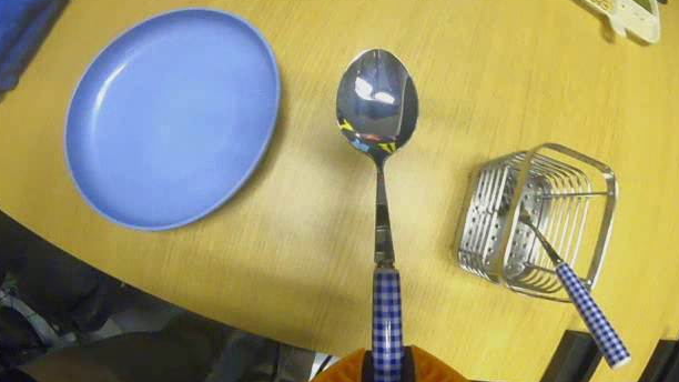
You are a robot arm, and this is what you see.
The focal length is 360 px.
Report the depth value at pixel <505, 152>. Tell me briefly.

It's 28.6 cm away.

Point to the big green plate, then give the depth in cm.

This image doesn't seem to have a big green plate in it.

What depth does the camera see the blue plate at <172, 117> at? Tell me briefly.

About 28.3 cm from the camera.

How far is pixel <155, 189> from me, looking through this camera? Tell me briefly.

Close to 27.6 cm.

